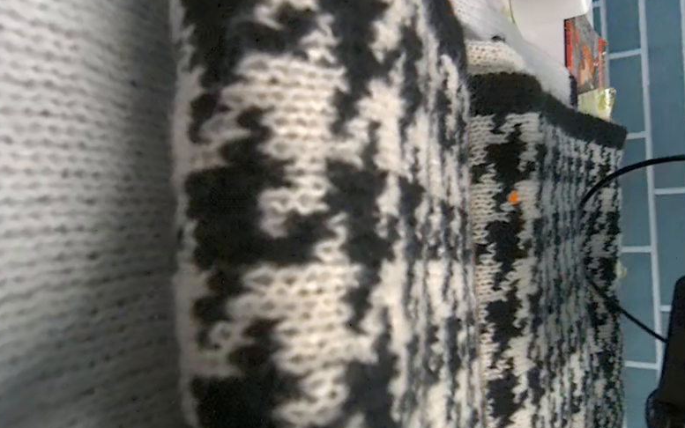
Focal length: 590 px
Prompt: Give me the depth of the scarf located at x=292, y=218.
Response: 0.07m.

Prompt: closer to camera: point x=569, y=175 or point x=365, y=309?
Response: Point x=365, y=309.

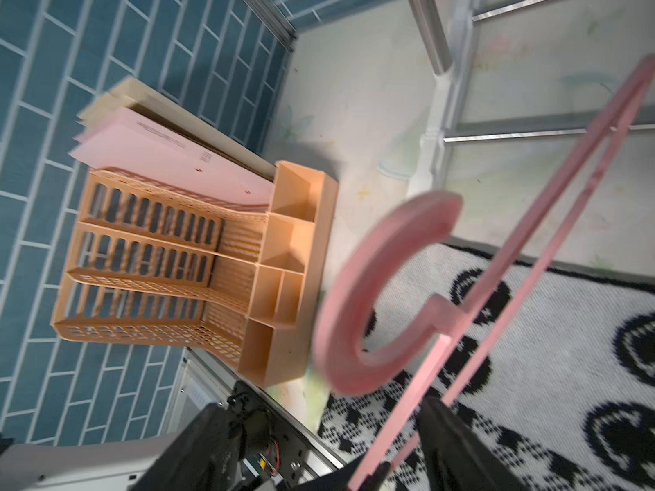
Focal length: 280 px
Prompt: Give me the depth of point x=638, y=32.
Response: 0.32m.

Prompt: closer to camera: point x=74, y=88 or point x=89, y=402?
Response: Point x=74, y=88.

